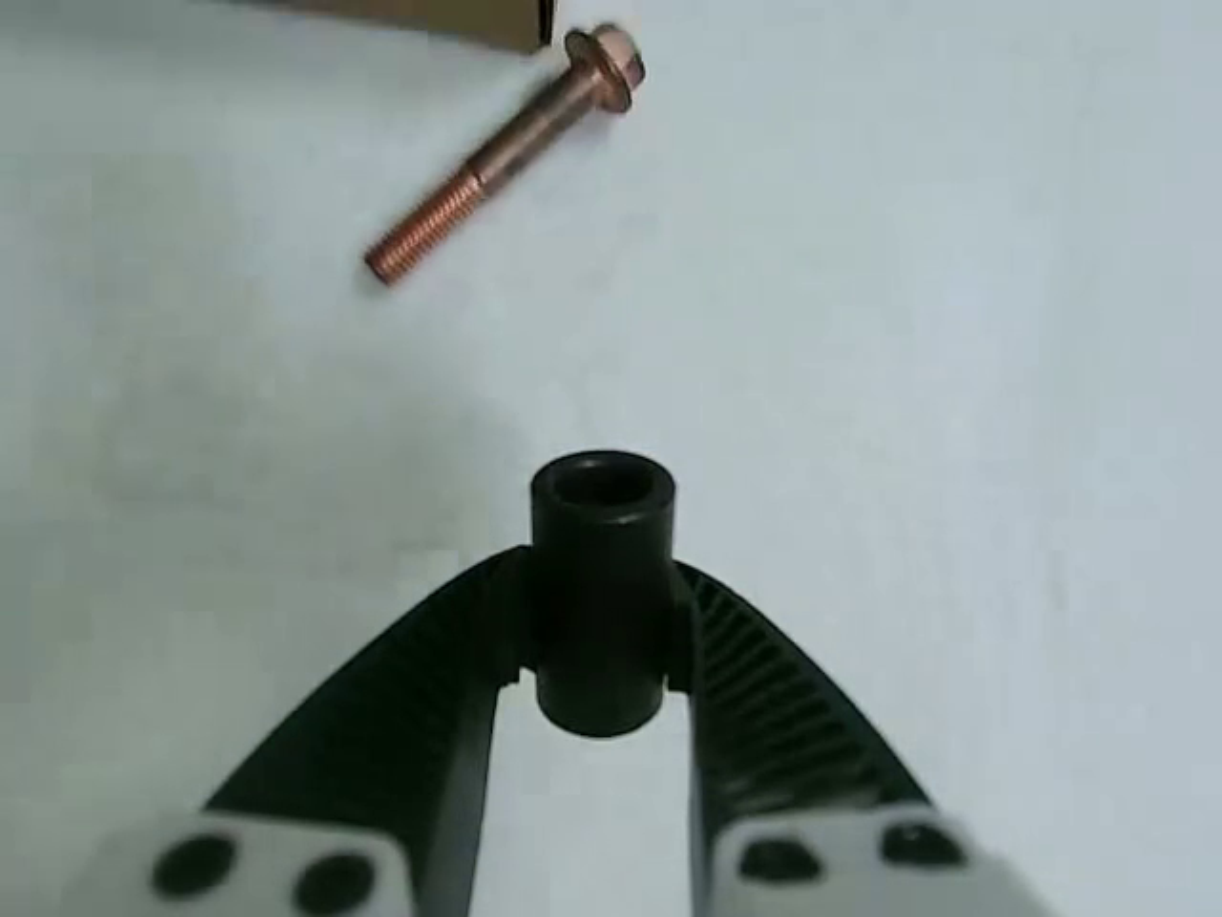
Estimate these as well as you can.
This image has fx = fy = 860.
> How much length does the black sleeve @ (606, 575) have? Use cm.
Approximately 4.2 cm
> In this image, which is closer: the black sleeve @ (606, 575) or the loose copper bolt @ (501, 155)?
The black sleeve
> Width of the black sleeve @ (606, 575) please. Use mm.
Approximately 22 mm
